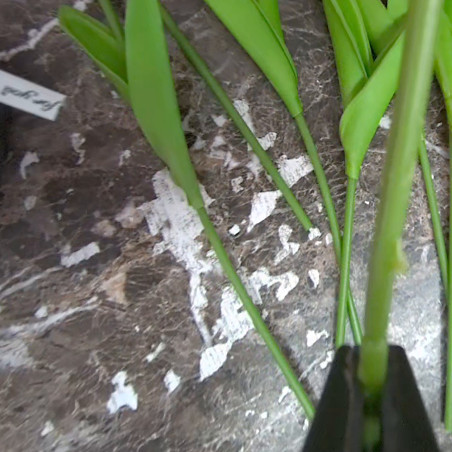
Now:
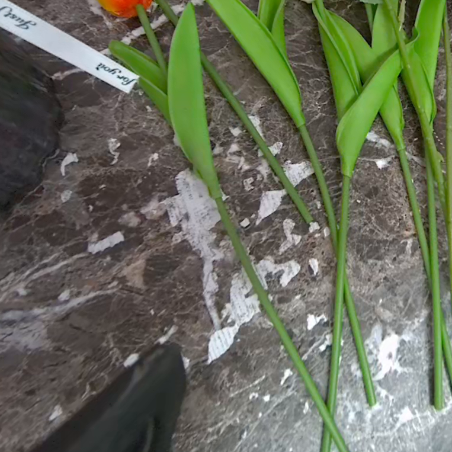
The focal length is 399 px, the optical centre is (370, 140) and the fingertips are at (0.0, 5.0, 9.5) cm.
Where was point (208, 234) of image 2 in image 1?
[193, 243]
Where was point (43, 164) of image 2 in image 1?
out of view
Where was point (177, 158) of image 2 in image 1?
[152, 155]
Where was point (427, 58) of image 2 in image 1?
out of view
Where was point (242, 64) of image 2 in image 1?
[224, 33]
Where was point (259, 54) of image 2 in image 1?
[239, 23]
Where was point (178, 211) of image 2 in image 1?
[157, 218]
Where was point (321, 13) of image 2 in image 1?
out of view
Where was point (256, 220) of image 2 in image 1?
[247, 227]
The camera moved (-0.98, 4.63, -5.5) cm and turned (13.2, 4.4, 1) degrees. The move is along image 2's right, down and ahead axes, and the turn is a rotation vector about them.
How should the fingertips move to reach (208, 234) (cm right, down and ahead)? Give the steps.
Match in image 1: (193, 243)
Lens distortion: small
Corrected for the turn = (193, 243) rotated by (-13.2, -4.4, -1) degrees = (138, 360)
Parallax in y = 360 - 234 = 126 px
Pixels from centre = 360 - 140 = 220 px
Depth = (focal length · move down - pixels from centre · move ahead) / parallax = (399 · 4.63 - 220 · (-5.5)) / 126 = (1847.37 - (-1210)) / 126 = 3057.37 / 126 = 24.3 cm
Right of the camera ≈ -9.9 cm
Down from the camera ≈ 5.4 cm
From the fingertips = (right, down, depth) - fingertips = (-9.9, 5.4, 24.3) - (0.0, 5.0, 9.5) = (-9.9, 0.4, 14.8) cm
Between the fingers? no
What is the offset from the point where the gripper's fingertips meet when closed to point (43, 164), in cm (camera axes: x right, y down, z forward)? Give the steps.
Match in image 1: out of view, so can't triangulate
Depth ≈ 22.0 cm
Right of the camera = (x - centre x) · depth / focal length = (43 - 370) · 22.0 / 399 = -18.0 cm
Down from the camera = (y - centre y) · depth / focal length = (164 - 140) · 22.0 / 399 = 1.3 cm
From the fingertips = (right, down, depth) - fingertips = (-18.0, 1.3, 22.0) - (0.0, 5.0, 9.5) = (-18.0, -3.7, 12.5) cm
Between the fingers? no
